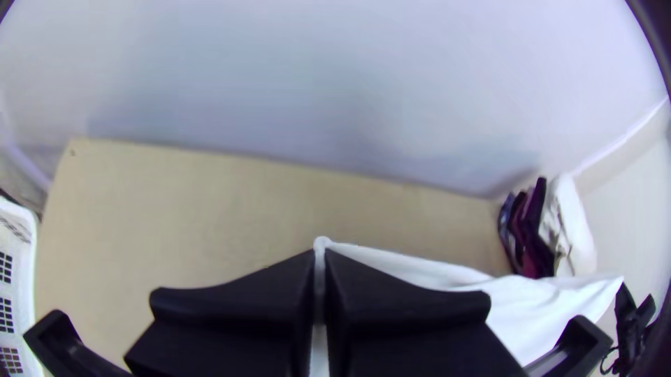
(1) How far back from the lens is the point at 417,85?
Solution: 28.3 cm.
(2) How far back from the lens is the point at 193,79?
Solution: 24.6 cm.
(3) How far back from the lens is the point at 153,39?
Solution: 18.0 cm.
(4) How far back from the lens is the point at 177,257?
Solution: 23.9 cm.
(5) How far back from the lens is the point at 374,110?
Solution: 32.8 cm.
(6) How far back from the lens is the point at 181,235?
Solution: 25.0 cm.
